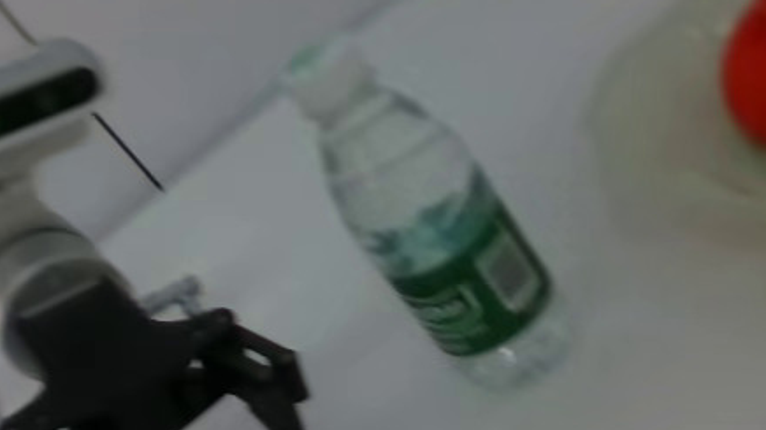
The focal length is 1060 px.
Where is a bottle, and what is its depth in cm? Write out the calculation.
Pixel: (434, 248)
Opposite edges: (363, 250), (483, 170)
Size in the image = sqrt((483 - 363)^2 + (250 - 170)^2) = 144 px
Real size ≈ 6.0 cm
Distance = focal length * real size / size in the image = 1060 * 6.0 / 144 = 44.2 cm
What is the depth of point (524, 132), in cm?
65.5
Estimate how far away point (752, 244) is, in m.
0.463
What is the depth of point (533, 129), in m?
0.653
